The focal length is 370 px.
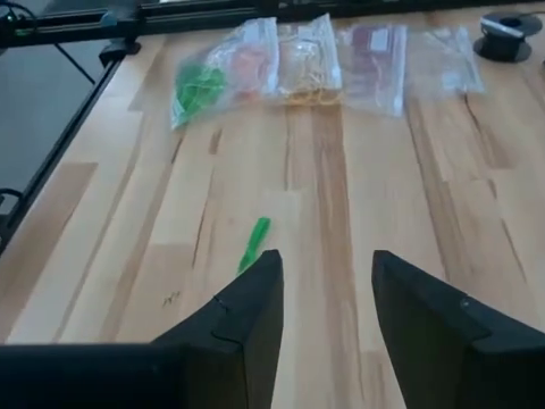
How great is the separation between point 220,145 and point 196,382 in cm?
38.4

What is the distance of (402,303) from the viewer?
0.269ft

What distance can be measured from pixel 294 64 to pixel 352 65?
7.2 cm

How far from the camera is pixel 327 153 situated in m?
0.378

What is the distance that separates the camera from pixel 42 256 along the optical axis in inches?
13.63

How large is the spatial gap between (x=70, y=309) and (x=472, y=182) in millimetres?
362

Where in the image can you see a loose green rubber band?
(256,241)

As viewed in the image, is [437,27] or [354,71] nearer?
[354,71]

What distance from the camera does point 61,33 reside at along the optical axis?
623mm

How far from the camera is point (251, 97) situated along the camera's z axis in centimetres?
44.9

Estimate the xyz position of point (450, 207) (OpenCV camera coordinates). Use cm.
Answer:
(15.5, 0.2, 31.2)

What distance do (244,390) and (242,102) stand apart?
1.381 feet

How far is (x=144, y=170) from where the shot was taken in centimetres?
40.1

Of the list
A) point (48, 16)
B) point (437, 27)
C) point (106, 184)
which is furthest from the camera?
point (48, 16)

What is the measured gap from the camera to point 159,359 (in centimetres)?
3.6

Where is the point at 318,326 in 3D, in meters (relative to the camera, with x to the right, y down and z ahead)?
(0.034, 0.088, 0.264)

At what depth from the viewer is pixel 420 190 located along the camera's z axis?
0.329 m

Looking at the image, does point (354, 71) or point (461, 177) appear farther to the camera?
point (354, 71)
